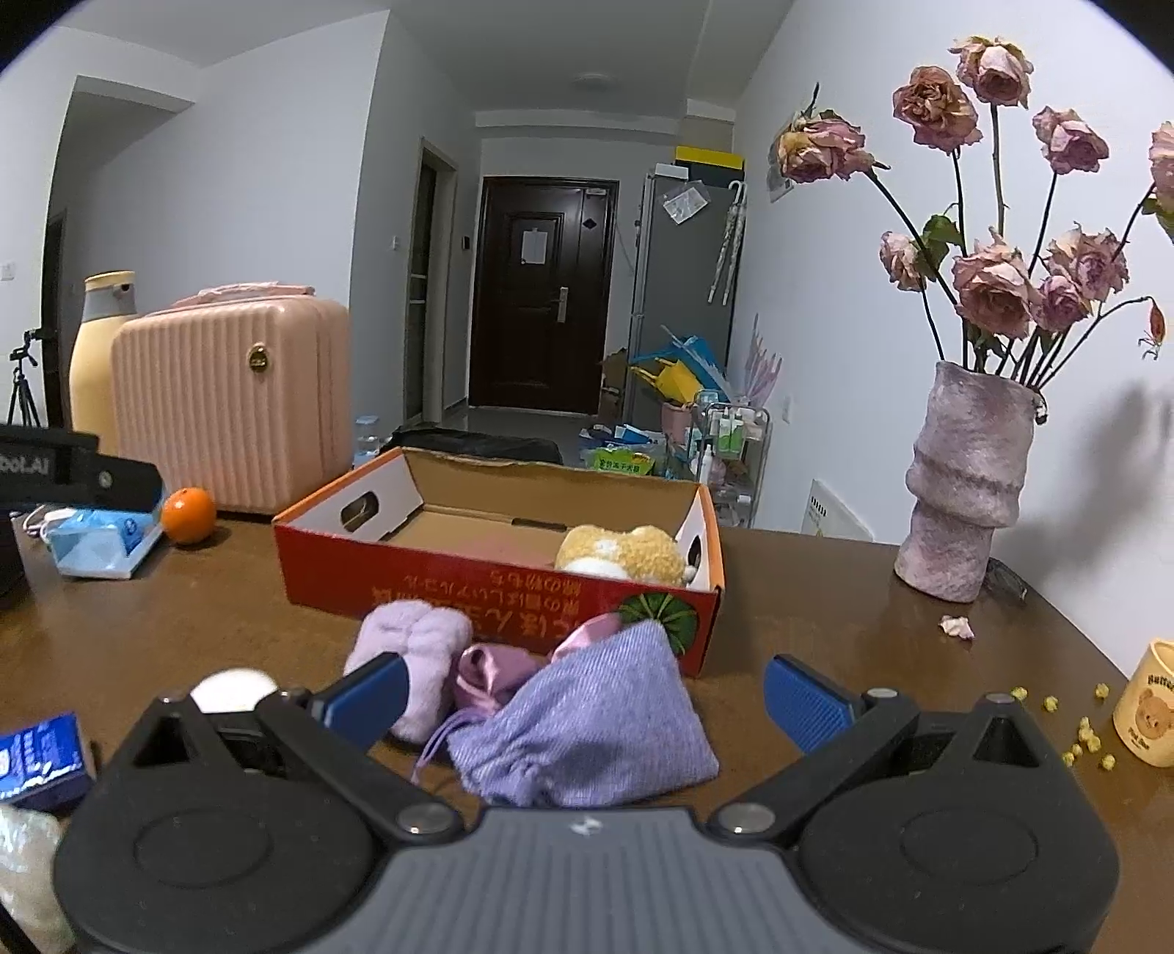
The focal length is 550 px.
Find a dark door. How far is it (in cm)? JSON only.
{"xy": [544, 294], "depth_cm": 438.4}
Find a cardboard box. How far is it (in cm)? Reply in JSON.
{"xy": [412, 580], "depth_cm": 35.6}
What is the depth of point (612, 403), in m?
4.378
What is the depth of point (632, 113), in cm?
345.1
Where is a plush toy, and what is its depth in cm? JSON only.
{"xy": [624, 551], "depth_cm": 41.1}
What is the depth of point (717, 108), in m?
2.748
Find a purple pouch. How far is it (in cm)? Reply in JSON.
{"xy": [595, 720], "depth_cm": 24.4}
